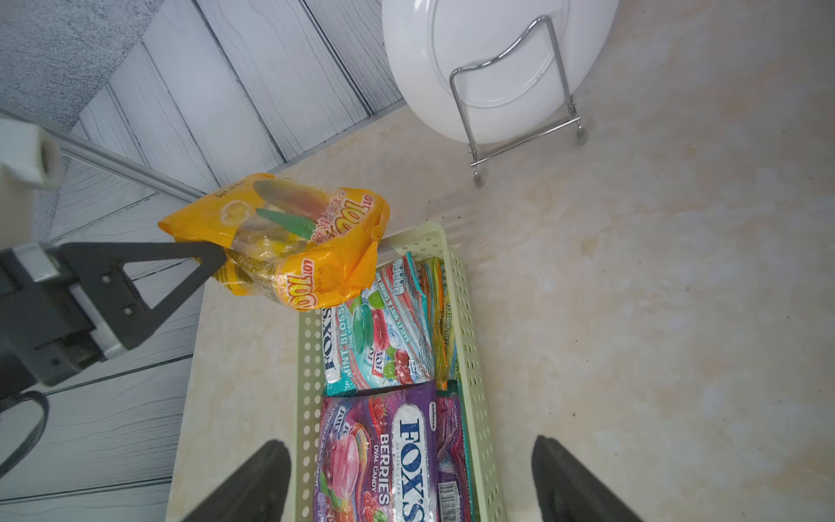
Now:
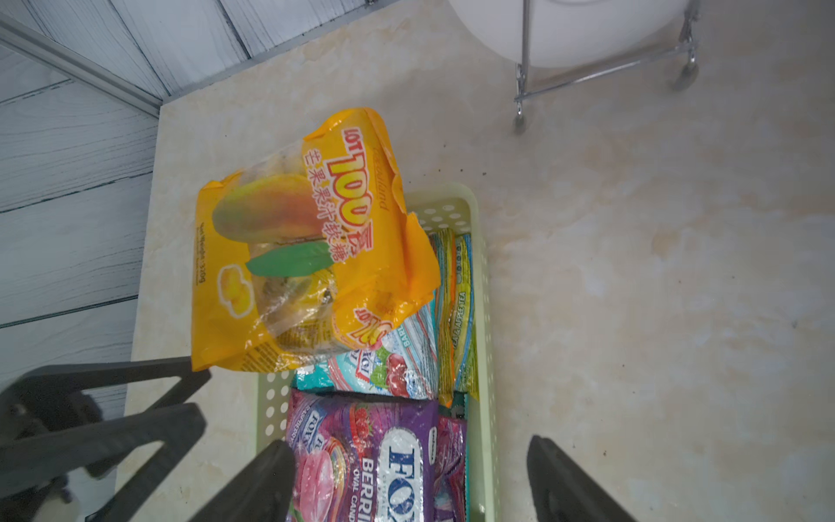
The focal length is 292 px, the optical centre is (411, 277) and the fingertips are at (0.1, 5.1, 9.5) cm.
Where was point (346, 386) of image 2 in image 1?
[365, 385]
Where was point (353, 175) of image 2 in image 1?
[356, 212]
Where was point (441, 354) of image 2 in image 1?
[435, 349]
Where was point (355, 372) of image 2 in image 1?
[371, 370]
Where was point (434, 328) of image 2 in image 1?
[428, 328]
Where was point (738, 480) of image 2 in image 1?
[675, 415]
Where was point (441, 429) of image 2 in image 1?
[440, 406]
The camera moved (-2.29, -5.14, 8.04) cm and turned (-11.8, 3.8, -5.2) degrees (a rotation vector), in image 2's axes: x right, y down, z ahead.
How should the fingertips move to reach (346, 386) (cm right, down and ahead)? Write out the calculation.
Match in image 1: (365, 385)
Lens distortion: small
With the camera's turn undone = (365, 385) rotated by (11.8, -3.8, 5.2) degrees = (341, 316)
Disparity in y = 316 - 386 = -70 px
Pixels from centre = 316 - 277 = 39 px
Depth = (focal length * move down - pixels from centre * move ahead) / disparity = (292 * (-5.14) - 39 * 8.04) / (-70) = (-1500.88 - 313.56) / (-70) = -1814.44 / (-70) = 25.9 cm
Right of the camera ≈ -5.8 cm
Down from the camera ≈ 9.0 cm
Offset = (right, down, depth) - fingertips = (-5.8, 9.0, 25.9) - (0.1, 5.1, 9.5) = (-5.9, 3.9, 16.4) cm
Between the fingers? no
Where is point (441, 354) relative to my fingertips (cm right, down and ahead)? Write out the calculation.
Match in image 1: (435, 349)
Lens distortion: small
With the camera's turn undone = (435, 349) rotated by (11.8, -3.8, 5.2) degrees = (411, 288)
Disparity in y = 288 - 354 = -66 px
Pixels from centre = 288 - 277 = 11 px
Depth = (focal length * move down - pixels from centre * move ahead) / disparity = (292 * (-5.14) - 11 * 8.04) / (-66) = (-1500.88 - 88.44) / (-66) = -1589.32 / (-66) = 24.1 cm
Right of the camera ≈ 2.4 cm
Down from the camera ≈ 5.8 cm
Offset = (right, down, depth) - fingertips = (2.4, 5.8, 24.1) - (0.1, 5.1, 9.5) = (2.3, 0.7, 14.6) cm
Between the fingers? no
